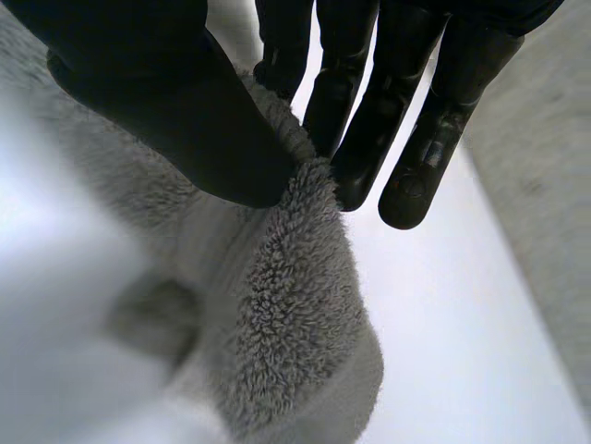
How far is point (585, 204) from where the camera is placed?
1.742 ft

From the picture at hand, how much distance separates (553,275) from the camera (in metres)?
0.570

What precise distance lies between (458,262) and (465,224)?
85 millimetres

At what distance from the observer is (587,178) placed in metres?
0.526

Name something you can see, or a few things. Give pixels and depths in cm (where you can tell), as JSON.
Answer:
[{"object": "towel", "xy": [295, 306]}, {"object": "bare tabletop", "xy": [452, 315], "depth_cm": 42.4}]

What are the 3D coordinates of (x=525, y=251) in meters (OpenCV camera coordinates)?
(0.386, 0.053, 0.595)

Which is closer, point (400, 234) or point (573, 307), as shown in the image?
point (400, 234)

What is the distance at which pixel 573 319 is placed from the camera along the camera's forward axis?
55.8cm

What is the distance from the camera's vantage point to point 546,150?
1.832 ft

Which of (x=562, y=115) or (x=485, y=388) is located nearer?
(x=485, y=388)

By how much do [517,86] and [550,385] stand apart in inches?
17.90

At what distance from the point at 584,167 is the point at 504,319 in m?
0.253

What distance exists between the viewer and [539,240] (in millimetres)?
579

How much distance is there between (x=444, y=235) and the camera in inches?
19.03

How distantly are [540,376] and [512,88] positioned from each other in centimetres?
43.8

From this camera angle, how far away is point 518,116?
580 mm

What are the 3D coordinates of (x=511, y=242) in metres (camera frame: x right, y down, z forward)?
(0.369, 0.040, 0.609)

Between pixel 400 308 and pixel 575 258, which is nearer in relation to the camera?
pixel 400 308
